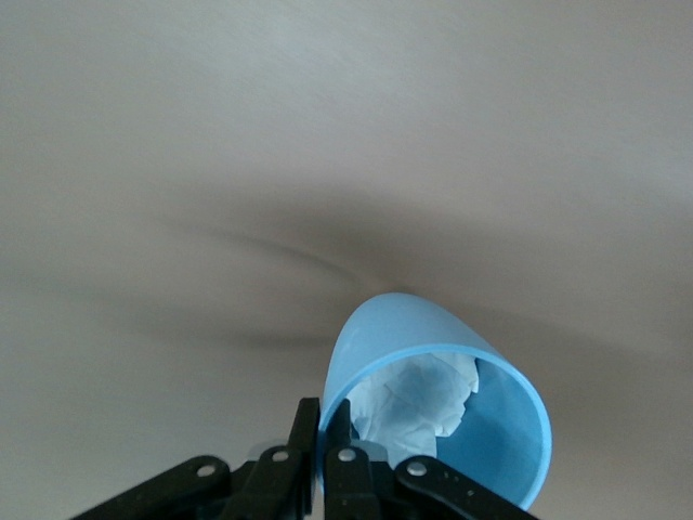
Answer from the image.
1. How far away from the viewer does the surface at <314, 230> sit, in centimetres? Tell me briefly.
I'd say 25.9 centimeters.
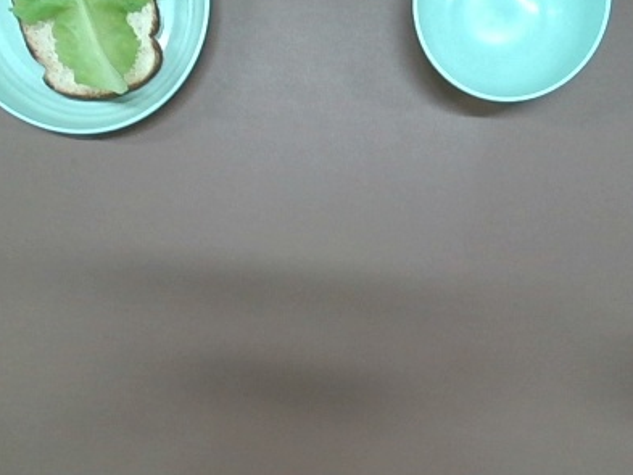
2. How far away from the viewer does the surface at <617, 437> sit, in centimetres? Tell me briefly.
I'd say 53.3 centimeters.
